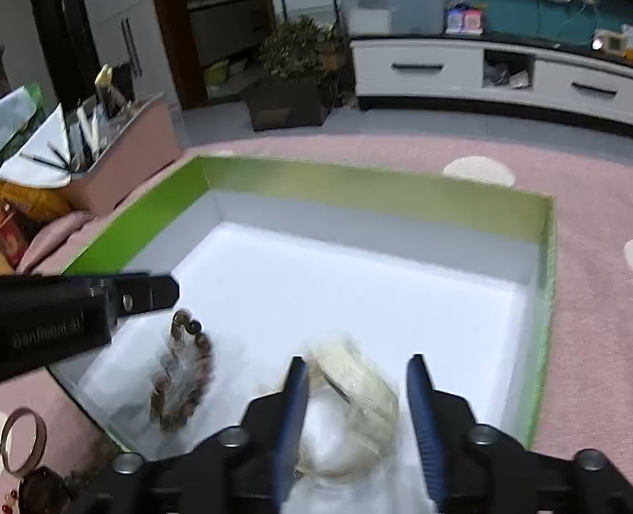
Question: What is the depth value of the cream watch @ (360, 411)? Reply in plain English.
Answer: Maybe 0.143 m.

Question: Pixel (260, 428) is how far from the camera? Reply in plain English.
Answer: It's about 0.085 m away.

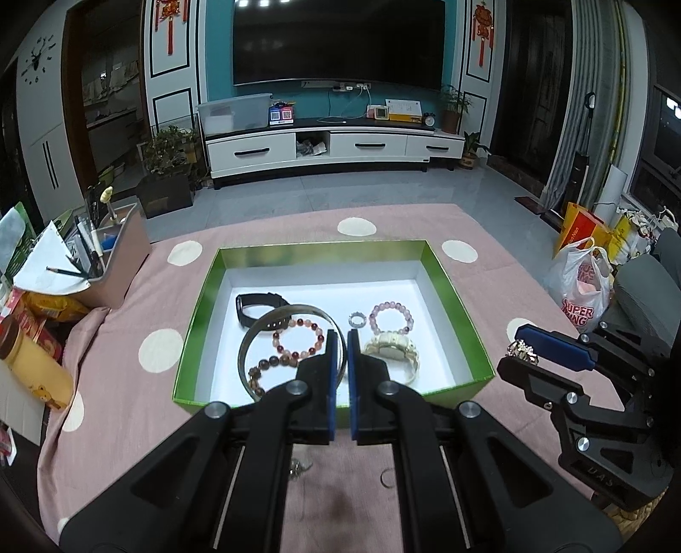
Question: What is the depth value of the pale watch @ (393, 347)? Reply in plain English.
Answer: Maybe 0.258 m.

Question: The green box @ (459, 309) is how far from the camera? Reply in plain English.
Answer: It's about 0.257 m away.

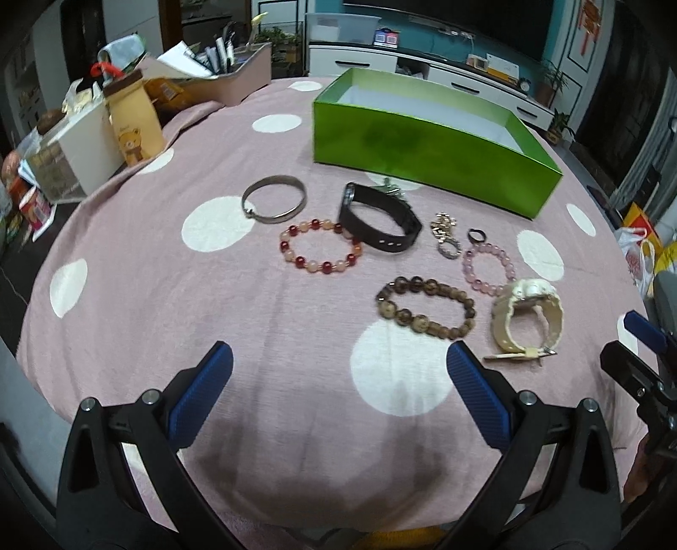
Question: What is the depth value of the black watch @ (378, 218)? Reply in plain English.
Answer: Maybe 0.228 m.

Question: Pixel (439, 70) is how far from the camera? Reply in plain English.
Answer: It's about 1.340 m away.

